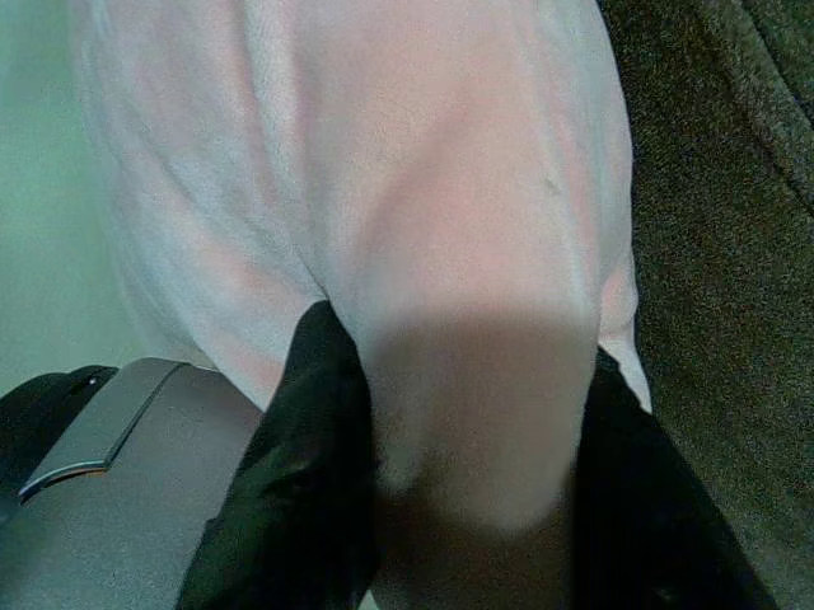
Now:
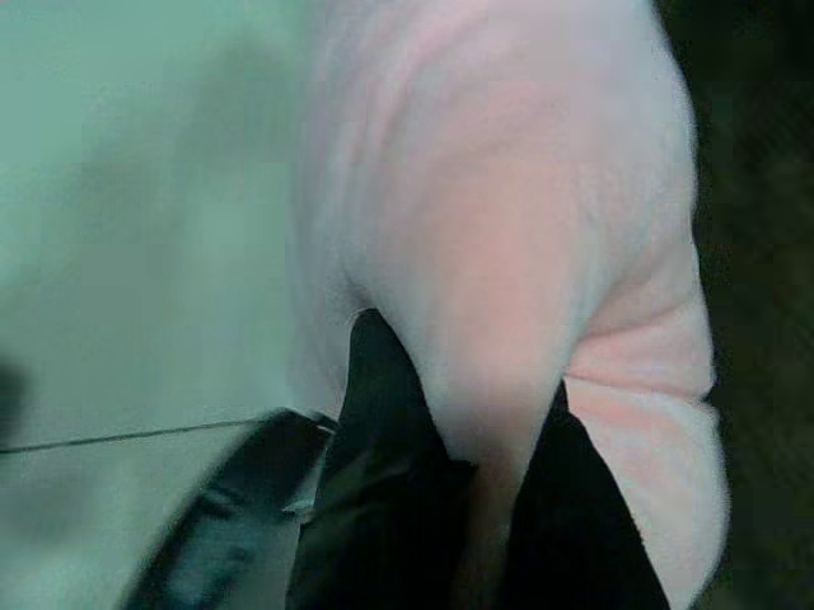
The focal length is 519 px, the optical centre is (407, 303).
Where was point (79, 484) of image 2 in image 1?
out of view
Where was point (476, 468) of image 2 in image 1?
moved
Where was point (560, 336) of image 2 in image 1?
moved
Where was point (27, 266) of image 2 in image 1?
out of view
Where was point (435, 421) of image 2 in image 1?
moved
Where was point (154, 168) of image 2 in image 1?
out of view
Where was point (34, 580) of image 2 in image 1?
out of view
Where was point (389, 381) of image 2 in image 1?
on the gripper
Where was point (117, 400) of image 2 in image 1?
out of view
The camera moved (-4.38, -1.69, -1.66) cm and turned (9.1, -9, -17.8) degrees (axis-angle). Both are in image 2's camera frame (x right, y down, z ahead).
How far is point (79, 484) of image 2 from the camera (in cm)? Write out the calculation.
Match in image 1: out of view, so can't triangulate
Estimated depth: about 39.2 cm
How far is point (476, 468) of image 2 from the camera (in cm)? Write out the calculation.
Match in image 1: it moved, so can't triangulate
Estimated depth: about 5.9 cm
